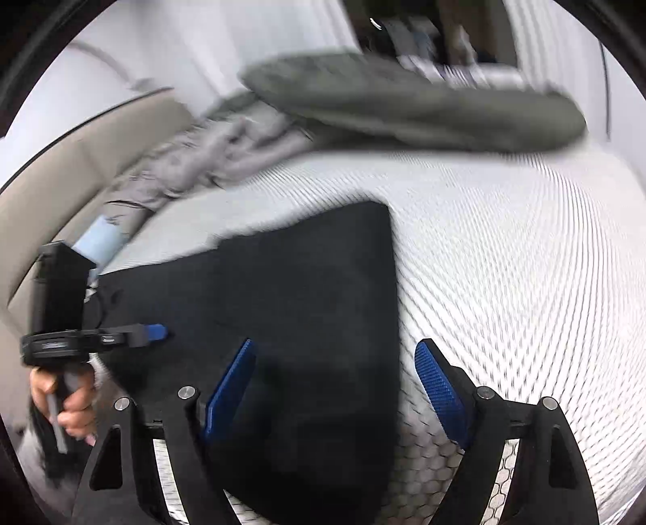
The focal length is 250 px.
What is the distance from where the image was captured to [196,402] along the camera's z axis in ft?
0.22

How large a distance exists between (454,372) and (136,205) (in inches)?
45.63

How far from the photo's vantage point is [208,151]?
719mm

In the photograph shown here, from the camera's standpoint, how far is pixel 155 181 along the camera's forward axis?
819 mm

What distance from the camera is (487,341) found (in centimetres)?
13.2

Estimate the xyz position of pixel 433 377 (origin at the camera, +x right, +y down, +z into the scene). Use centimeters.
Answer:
(4.4, 4.3, 9.3)

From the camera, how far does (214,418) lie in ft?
0.21

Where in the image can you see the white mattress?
(505, 250)

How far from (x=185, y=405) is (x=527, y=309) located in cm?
20.4

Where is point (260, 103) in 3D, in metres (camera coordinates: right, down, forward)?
(-0.244, -0.592, 0.679)

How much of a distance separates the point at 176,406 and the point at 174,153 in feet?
3.53

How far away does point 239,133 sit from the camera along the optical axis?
2.312ft

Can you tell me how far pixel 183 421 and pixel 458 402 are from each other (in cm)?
8.8

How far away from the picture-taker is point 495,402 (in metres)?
0.06

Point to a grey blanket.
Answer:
(404,105)

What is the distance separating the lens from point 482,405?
6.2cm
